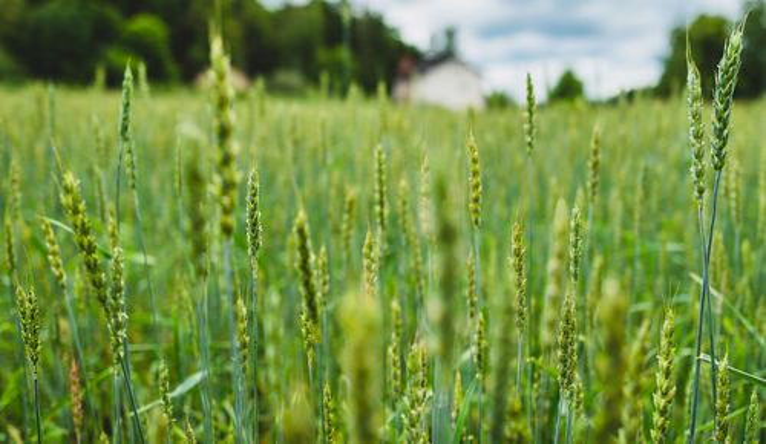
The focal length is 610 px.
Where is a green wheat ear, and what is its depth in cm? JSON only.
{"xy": [224, 133], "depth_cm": 28.7}
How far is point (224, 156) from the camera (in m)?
0.288
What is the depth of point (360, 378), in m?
0.281
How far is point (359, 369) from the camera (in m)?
0.280
